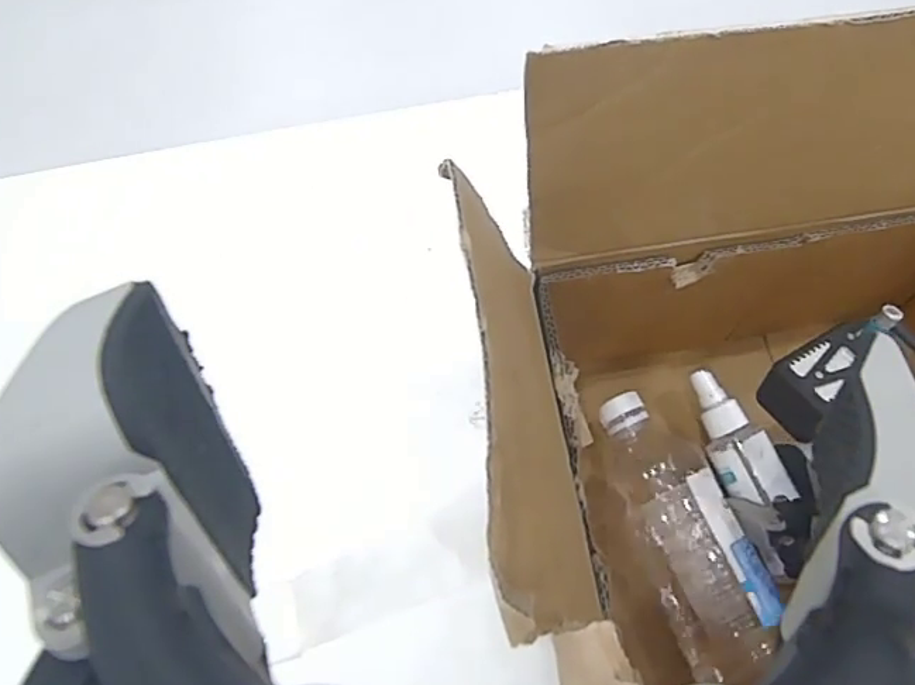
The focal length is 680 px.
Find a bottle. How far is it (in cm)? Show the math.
Pixel: (740, 451)
Edges: (698, 369), (780, 529)
Size in the image = sqrt((780 - 698)^2 + (529 - 369)^2) = 180 px
Real size ≈ 10.7 cm
Distance = focal length * real size / size in the image = 680 * 10.7 / 180 = 40.4 cm
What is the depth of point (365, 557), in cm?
43.7
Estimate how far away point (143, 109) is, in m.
1.323
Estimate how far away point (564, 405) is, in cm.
32.3
